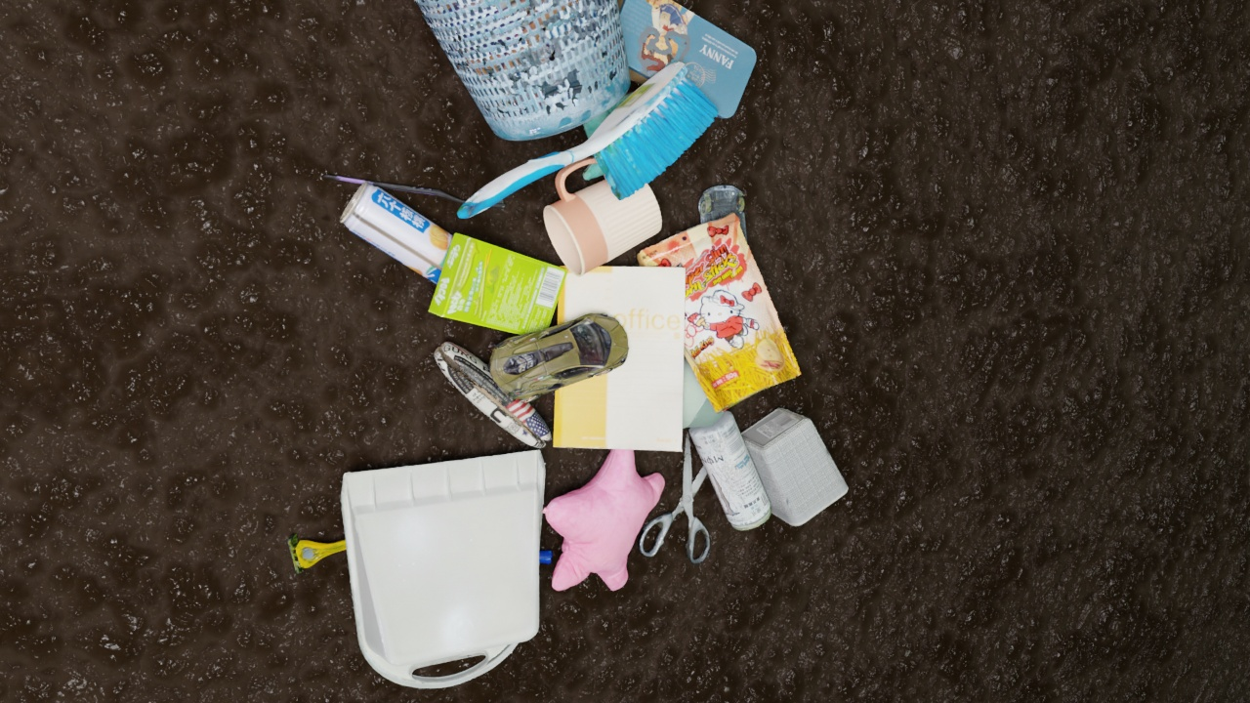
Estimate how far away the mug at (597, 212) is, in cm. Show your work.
Edges: (552, 245), (651, 188)
Physical size ≈ 12.5 cm
Size in pixels = √((651 − 552)² + (245 − 188)²) = 114 px
Focal length ≈ 900 px
Depth = focal length × physical size / size in pixels = 900 × 12.5 / 114 = 98.7 cm
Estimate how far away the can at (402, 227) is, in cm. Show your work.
Edges: (349, 200), (443, 260)
Physical size ≈ 11.5 cm
Size in pixels = √((443 − 349)² + (260 − 200)²) = 112 px
Depth = focal length × physical size / size in pixels = 900 × 11.5 / 112 = 92.4 cm
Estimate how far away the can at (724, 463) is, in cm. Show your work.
Edges: (711, 424), (757, 527)
Physical size ≈ 14.1 cm
Size in pixels = √((757 − 711)² + (527 − 424)²) = 113 px
Depth = focal length × physical size / size in pixels = 900 × 14.1 / 113 = 112.3 cm
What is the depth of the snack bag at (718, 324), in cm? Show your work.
Edges: (685, 230), (759, 392)
Physical size ≈ 20.3 cm
Size in pixels = √((759 − 685)² + (392 − 230)²) = 178 px
Depth = focal length × physical size / size in pixels = 900 × 20.3 / 178 = 102.6 cm
